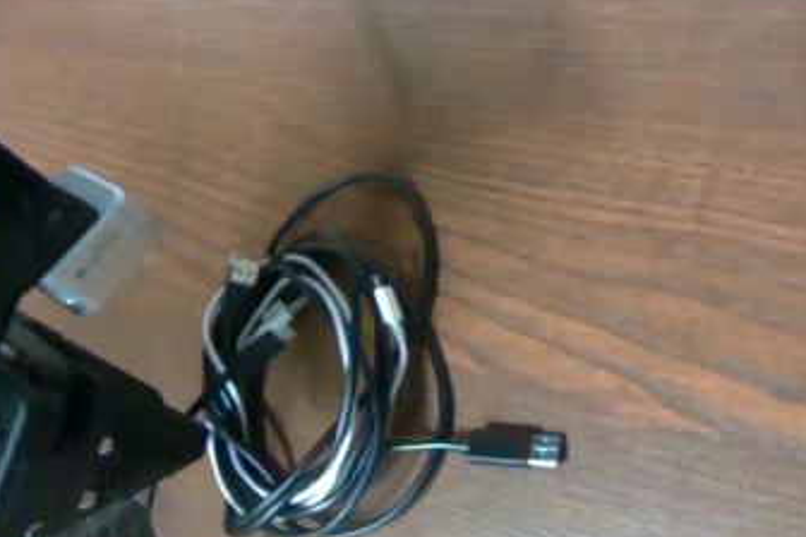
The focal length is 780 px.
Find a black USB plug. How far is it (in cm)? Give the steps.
Position in the image: (504, 444)
Edge pixels: (469, 441), (567, 449)
Span in pixels = sqrt((567 - 469)**2 + (449 - 441)**2) = 98 px
Physical span ~ 4.3 cm
Depth = focal length * physical span / span in pixels = 780 * 4.3 / 98 = 34.2 cm
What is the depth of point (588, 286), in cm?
33.7
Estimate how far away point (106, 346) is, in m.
0.461
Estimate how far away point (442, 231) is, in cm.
37.8
